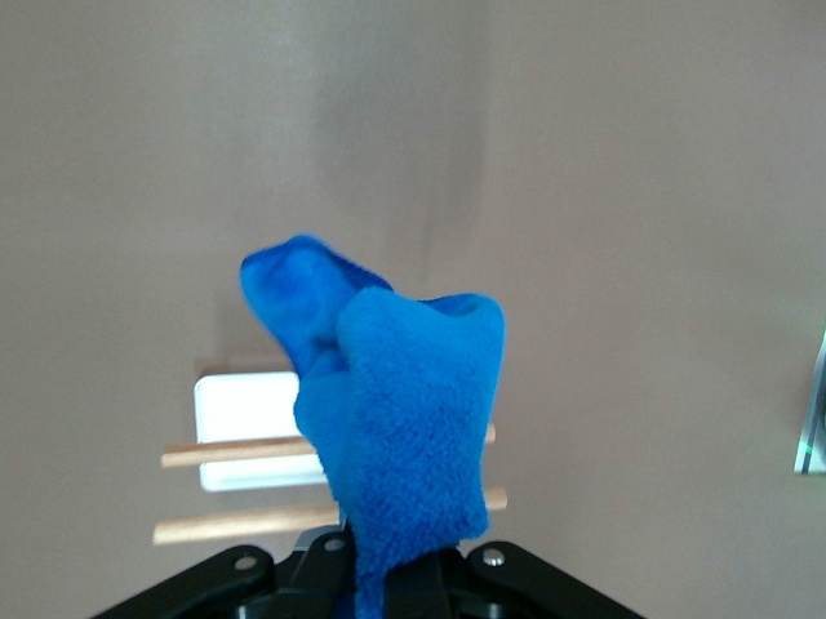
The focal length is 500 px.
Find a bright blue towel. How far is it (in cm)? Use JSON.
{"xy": [396, 373], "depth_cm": 12.8}
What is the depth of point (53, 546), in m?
0.439
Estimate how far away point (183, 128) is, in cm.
41.0
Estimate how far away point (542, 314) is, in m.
0.488
